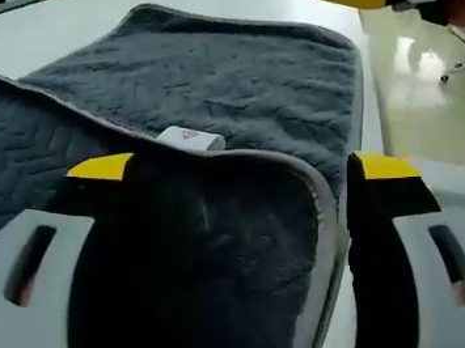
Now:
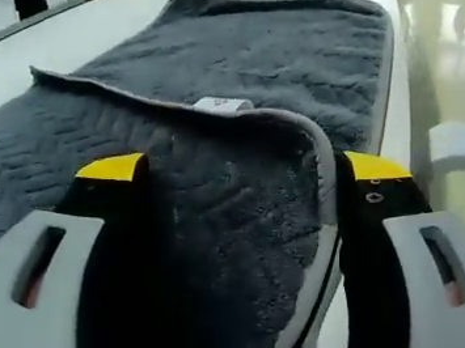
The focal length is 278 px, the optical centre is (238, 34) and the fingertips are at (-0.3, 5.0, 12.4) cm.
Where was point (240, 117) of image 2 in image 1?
[214, 157]
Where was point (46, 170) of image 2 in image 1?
out of view
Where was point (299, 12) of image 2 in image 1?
[265, 38]
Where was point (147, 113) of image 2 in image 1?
[104, 137]
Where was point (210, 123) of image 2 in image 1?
[178, 159]
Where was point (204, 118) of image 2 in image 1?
[172, 153]
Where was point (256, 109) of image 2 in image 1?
[230, 149]
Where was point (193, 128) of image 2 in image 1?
[157, 162]
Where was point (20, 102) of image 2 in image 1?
out of view
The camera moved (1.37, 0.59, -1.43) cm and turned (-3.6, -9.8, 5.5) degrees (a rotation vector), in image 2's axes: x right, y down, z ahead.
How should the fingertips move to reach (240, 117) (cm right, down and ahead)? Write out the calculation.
Match in image 1: (214, 157)
Lens distortion: small
Without the rotation = (214, 157) rotated by (3.6, 9.8, -5.5) degrees = (272, 136)
Shift in x = 272 - 240 = 32 px
Pixels from centre = 272 - 238 = 34 px
Depth = (focal length * move right - pixels from centre * move ahead) / shift = (278 * 1.37 - 34 * (-1.43)) / 32 = (380.86 - (-48.62)) / 32 = 429.48 / 32 = 13.4 cm
Right of the camera = (x - centre x) * depth / focal length = (240 - 238) * 13.4 / 278 = 0.1 cm
Down from the camera = (y - centre y) * depth / focal length = (117 - 34) * 13.4 / 278 = 4.0 cm
From the fingertips = (right, down, depth) - fingertips = (0.1, 4.0, 13.4) - (-0.3, 5.0, 12.4) = (0.4, -1.0, 1.0) cm
Between the fingers? maybe
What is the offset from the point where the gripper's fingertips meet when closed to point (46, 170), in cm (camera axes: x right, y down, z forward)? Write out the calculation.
Match in image 1: out of view, so can't triangulate
Estimated depth ~ 13.1 cm
Right of the camera ~ -12.4 cm
Down from the camera ~ 8.8 cm
From the fingertips = (right, down, depth) - fingertips = (-12.4, 8.8, 13.1) - (-0.3, 5.0, 12.4) = (-12.1, 3.8, 0.7) cm
Between the fingers? no
